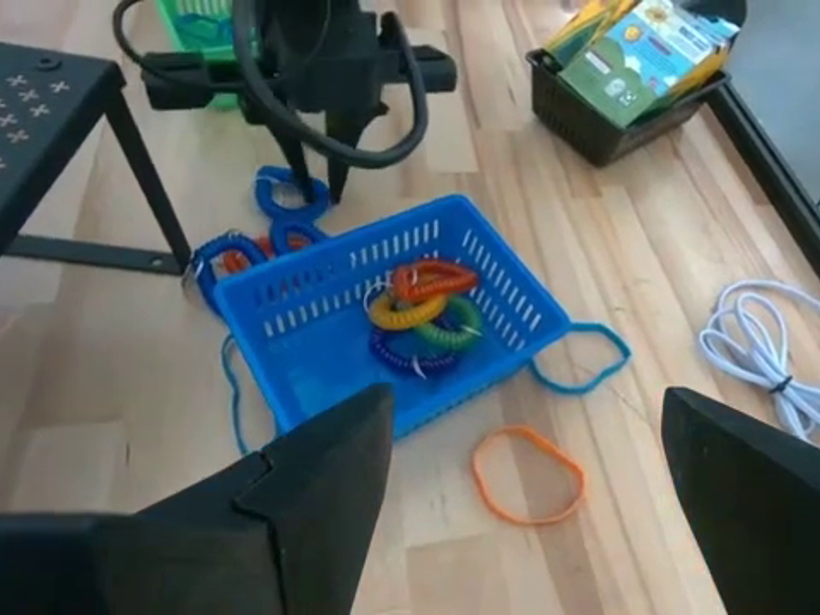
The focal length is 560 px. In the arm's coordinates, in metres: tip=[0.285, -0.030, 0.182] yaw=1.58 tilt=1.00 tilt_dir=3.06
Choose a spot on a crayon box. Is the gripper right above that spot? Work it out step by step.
Crayon box: at (639, 64)
Going straight down, the gripper lands at: (450, 587)
Error right in the picture ~ 0.122 m
Error up in the picture ~ 0.354 m
Picture right, in the arm's axes = (cos(yaw), sin(yaw)) = (cos(1.58), sin(1.58)) = (-0.009, 1.000)
Picture up, in the arm's axes = (-sin(yaw), cos(yaw)) = (-1.000, -0.009)
Move = error right * picture right + error up * picture up = 0.122 * (-0.009, 1.000) + 0.354 * (-1.000, -0.009) = (-0.355, 0.119) m
New position = tip + move = (0.285, -0.030) + (-0.355, 0.119) = (-0.070, 0.089) m
Distance to move = sqrt((-0.355)**2 + 0.119**2) = 0.374 m
Lined up (within 0.02 m)? 0.374 >= 0.02, so no
